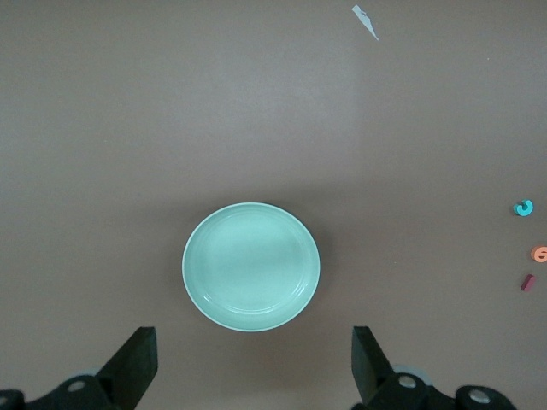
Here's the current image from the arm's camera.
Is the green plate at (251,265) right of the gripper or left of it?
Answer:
left
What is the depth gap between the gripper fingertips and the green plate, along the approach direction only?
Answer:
about 33 cm
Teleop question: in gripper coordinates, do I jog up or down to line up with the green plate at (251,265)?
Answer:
down
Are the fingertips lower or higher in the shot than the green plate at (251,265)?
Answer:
lower
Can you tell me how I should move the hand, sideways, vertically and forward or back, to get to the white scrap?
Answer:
12 cm right, then 30 cm up, then 30 cm forward
